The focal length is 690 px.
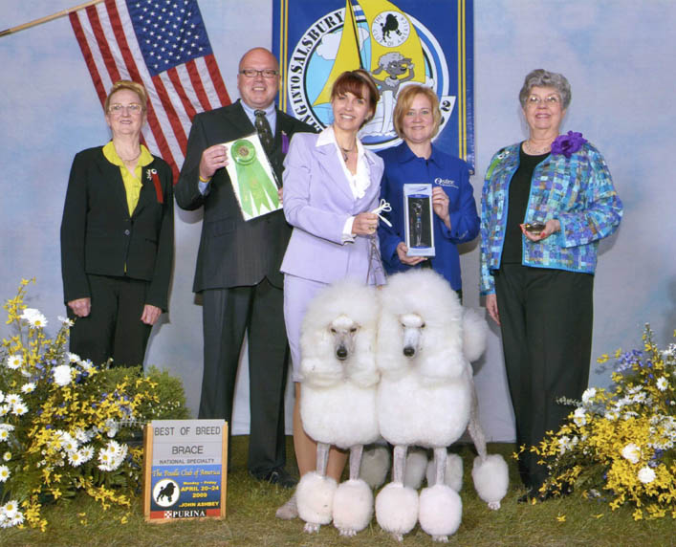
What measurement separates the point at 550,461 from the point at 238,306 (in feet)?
4.94

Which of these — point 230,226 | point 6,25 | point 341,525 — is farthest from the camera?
point 6,25

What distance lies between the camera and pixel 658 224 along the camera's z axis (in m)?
4.18

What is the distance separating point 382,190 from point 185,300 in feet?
5.78

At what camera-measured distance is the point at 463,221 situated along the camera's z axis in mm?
2930

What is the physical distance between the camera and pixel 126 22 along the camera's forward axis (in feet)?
13.2

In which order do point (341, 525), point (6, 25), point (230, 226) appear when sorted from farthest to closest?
point (6, 25)
point (230, 226)
point (341, 525)

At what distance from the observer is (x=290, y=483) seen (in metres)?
3.09

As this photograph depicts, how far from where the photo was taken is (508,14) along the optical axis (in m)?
4.18

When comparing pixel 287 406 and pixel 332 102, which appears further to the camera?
pixel 287 406

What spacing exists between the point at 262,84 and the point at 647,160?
8.04 ft

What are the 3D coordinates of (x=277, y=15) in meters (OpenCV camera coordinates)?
(-0.36, -1.53, 4.10)

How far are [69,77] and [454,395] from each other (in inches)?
122

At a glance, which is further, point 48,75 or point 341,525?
point 48,75

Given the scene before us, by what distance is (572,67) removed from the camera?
4188 millimetres

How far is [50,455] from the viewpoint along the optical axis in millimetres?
2518

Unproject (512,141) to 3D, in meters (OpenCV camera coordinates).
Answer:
(1.06, -0.80, 4.21)

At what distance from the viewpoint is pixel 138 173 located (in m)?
3.42

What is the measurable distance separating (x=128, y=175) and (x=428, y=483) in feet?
6.65

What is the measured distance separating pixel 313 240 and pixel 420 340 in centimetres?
63

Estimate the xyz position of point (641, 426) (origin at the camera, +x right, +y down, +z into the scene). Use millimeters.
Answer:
(1134, 574, 2592)

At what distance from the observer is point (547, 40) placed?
418 cm
